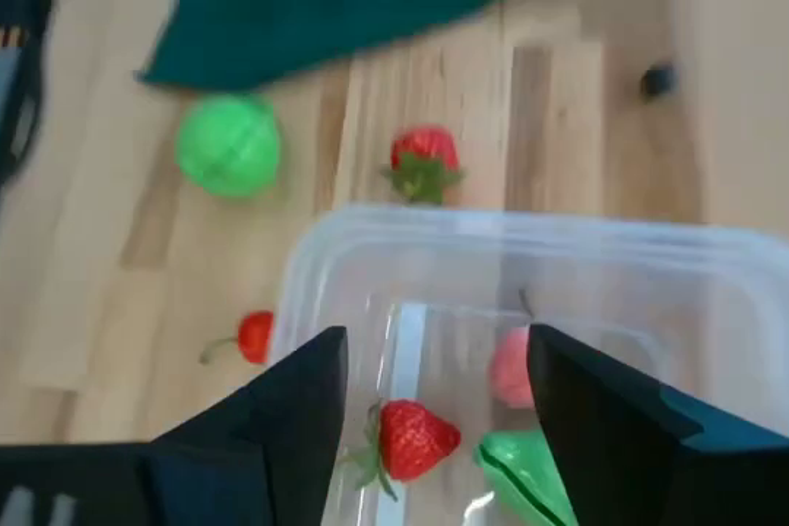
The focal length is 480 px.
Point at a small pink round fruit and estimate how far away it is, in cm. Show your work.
Position in the image: (509, 377)
Opposite edges: (507, 332), (512, 406)
Size in pixels = sqrt((512 - 507)**2 + (406 - 332)**2) = 74 px
Actual size ~ 3.1 cm
Distance from the camera = focal length * actual size / size in pixels = 480 * 3.1 / 74 = 20.1 cm
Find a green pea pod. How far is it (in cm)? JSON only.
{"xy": [515, 460], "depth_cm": 16.9}
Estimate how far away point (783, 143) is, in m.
0.208
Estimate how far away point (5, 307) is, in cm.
28.1
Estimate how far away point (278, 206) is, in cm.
25.6
